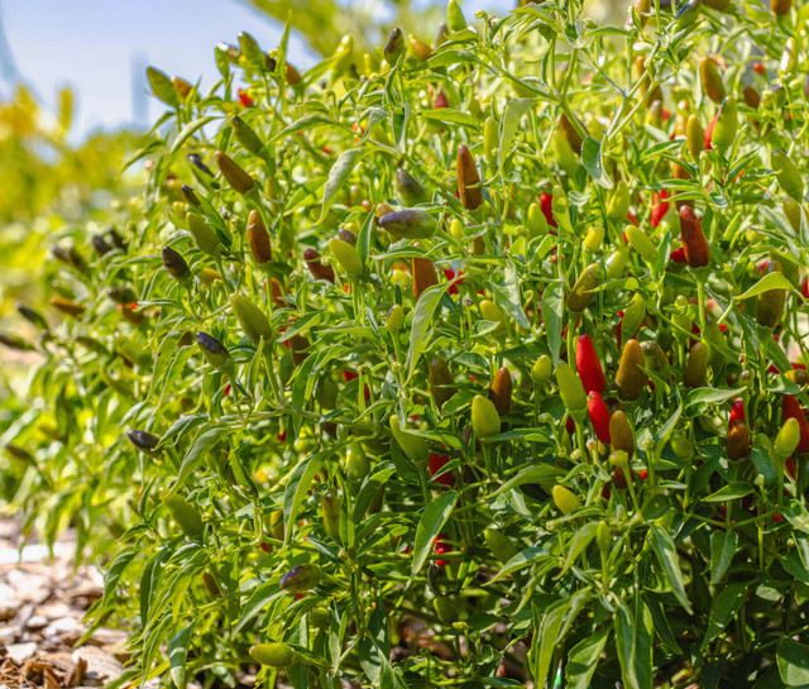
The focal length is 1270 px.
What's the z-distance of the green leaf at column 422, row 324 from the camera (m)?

about 0.539 m

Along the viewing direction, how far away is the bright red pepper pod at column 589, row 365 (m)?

about 0.586 m

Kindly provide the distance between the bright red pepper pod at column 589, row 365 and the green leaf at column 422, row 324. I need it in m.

about 0.092 m

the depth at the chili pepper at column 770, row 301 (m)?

about 0.588 m

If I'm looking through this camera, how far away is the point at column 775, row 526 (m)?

about 0.578 m

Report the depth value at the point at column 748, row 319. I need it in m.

about 0.591 m

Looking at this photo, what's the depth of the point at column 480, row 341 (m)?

about 0.606 m

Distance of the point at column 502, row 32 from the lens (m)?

about 0.605 m

